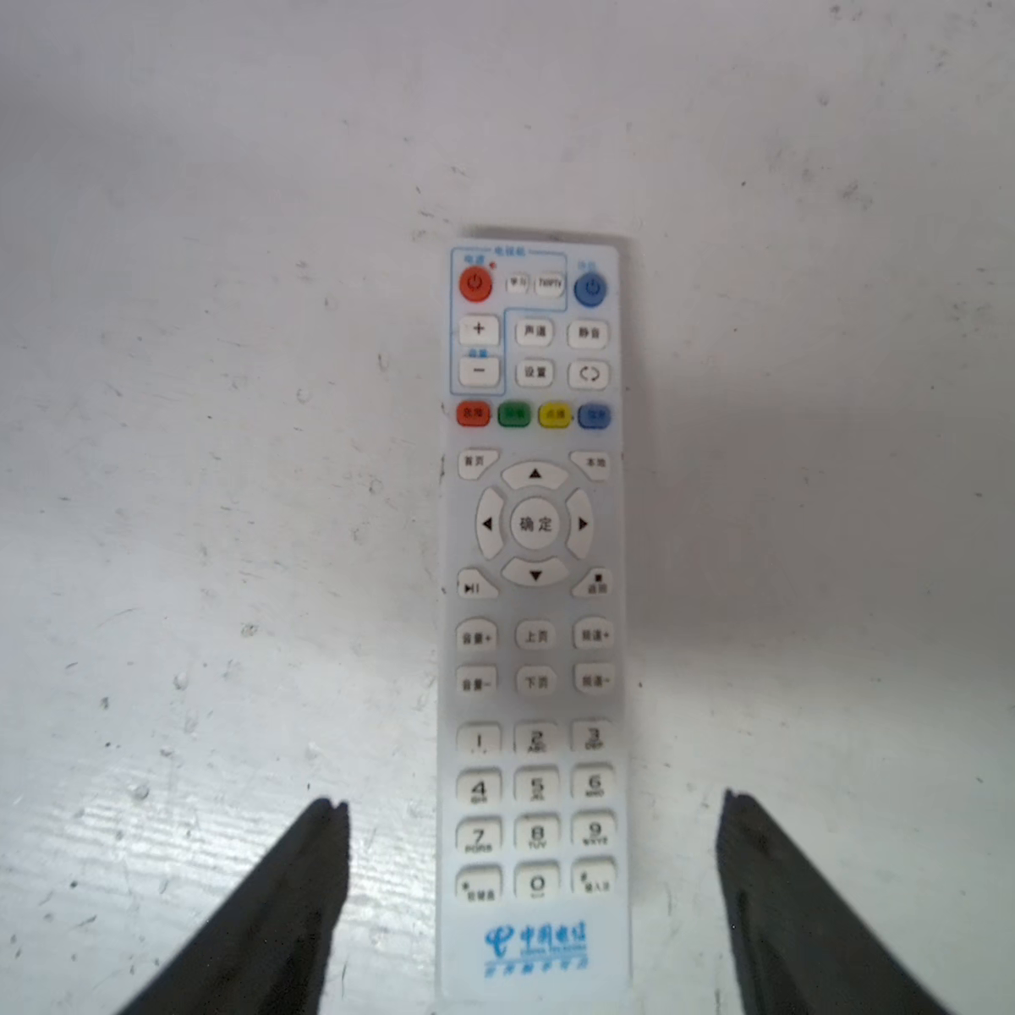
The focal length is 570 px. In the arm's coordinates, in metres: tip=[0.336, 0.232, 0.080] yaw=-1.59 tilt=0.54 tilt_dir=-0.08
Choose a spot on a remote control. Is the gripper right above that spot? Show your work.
Remote control: pixel (529, 688)
Going straight down, the gripper lands at: (521, 728)
Offset right in the image ≈ 0.002 m
Offset up in the image ≈ 0.009 m
Image right, in the arm's axes = (cos(yaw), sin(yaw)) = (cos(-1.59), sin(-1.59)) = (-0.019, -1.000)
Image up, in the arm's axes = (-sin(yaw), cos(yaw)) = (1.000, -0.019)
Move = offset right · image right + offset up · image up = 0.002 · (-0.019, -1.000) + 0.009 · (1.000, -0.019) = (0.009, -0.002) m
Target = tip + move = (0.336, 0.232) + (0.009, -0.002) = (0.345, 0.230) m
Length of the move = √(0.009² + (-0.002)²) = 0.009 m
Lined up (within 0.02 m)? 0.009 < 0.02, so yes
